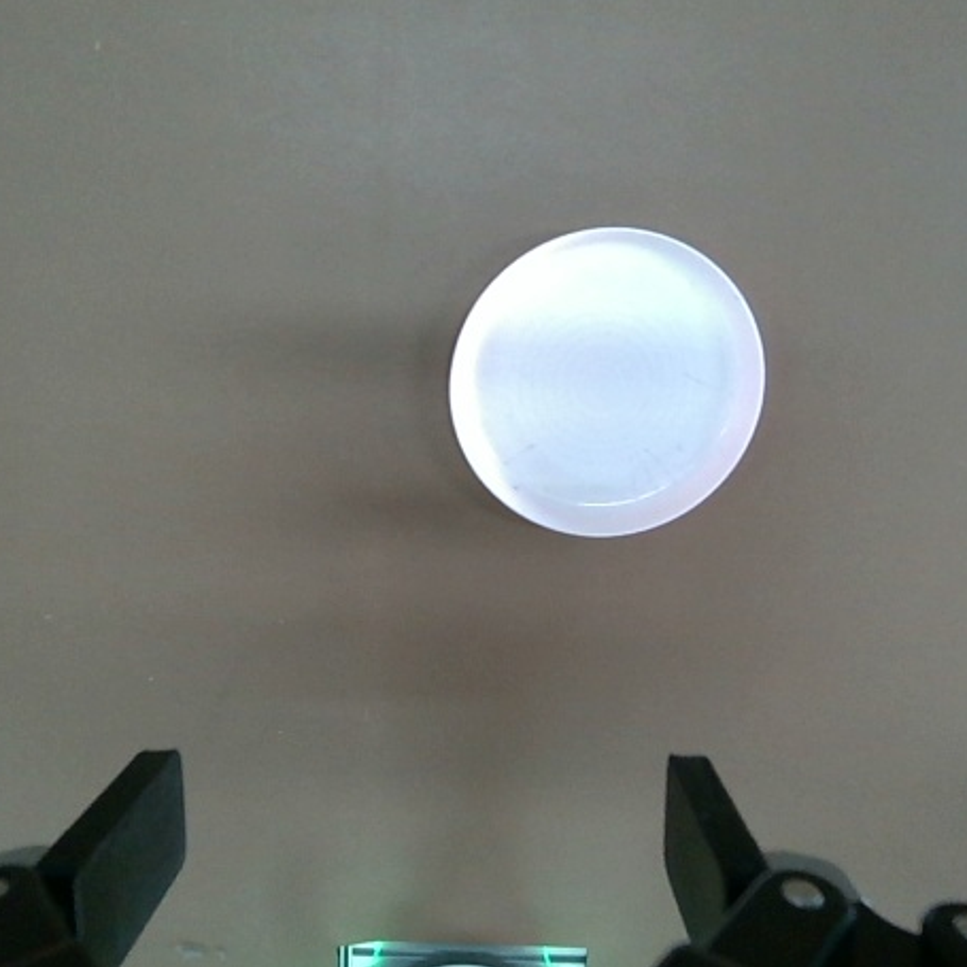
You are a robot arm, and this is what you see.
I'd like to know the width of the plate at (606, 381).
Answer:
Around 7.4 inches
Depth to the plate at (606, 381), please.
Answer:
Around 19.5 inches
